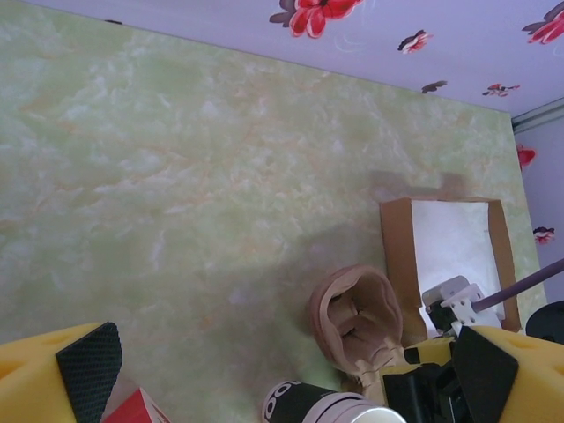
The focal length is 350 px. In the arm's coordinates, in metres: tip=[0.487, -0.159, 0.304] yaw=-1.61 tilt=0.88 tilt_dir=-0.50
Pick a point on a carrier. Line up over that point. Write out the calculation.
Carrier: pixel (352, 317)
Where the gripper would land: (150, 303)
Error right in the picture ≈ 0.234 m
Error up in the picture ≈ -0.015 m
Picture right, in the arm's axes = (cos(yaw), sin(yaw)) = (cos(-1.61), sin(-1.61)) = (-0.039, -0.999)
Picture up, in the arm's axes = (-sin(yaw), cos(yaw)) = (0.999, -0.039)
Move = error right · picture right + error up · picture up = 0.234 · (-0.039, -0.999) + (-0.015) · (0.999, -0.039) = (-0.024, -0.233) m
Target = tip + move = (0.487, -0.159) + (-0.024, -0.233) = (0.463, -0.392) m
Length of the move = √((-0.024)² + (-0.233)²) = 0.234 m
Lined up before the move (within 0.02 m)? 0.234 ≥ 0.02, so no
